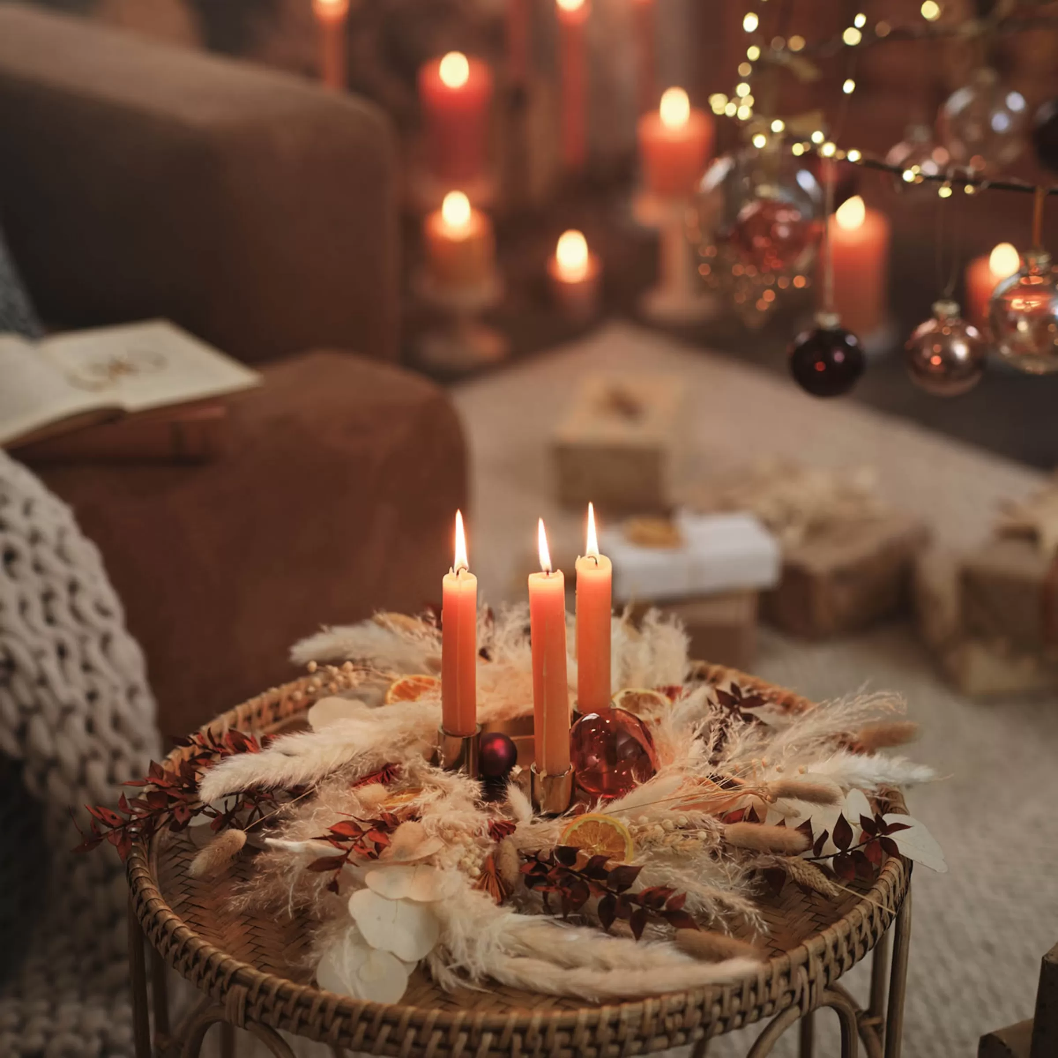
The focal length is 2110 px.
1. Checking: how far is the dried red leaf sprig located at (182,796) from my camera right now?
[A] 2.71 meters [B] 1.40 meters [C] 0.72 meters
[B]
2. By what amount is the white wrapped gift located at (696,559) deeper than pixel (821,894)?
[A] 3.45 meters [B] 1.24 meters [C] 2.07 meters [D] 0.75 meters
[D]
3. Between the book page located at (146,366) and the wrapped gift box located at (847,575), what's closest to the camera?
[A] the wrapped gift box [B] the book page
[B]
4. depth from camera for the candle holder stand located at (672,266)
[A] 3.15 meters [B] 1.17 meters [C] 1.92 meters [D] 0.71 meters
[A]
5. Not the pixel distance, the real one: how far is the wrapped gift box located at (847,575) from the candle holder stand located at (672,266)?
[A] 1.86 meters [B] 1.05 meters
[B]
